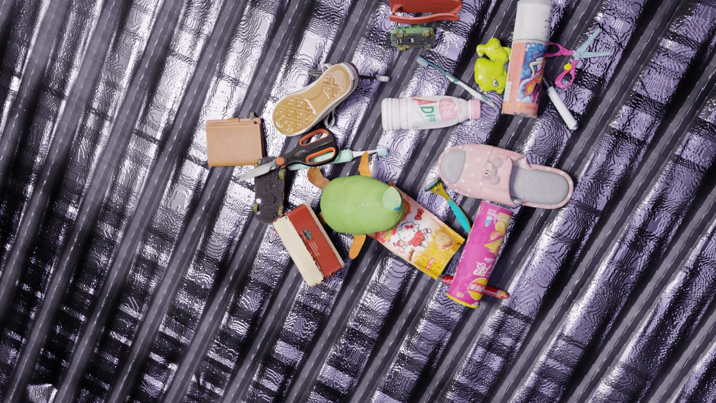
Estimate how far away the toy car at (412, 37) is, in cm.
104.4
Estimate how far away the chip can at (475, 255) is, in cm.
105.1
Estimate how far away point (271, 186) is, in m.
1.121
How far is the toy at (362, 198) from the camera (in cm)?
107.4
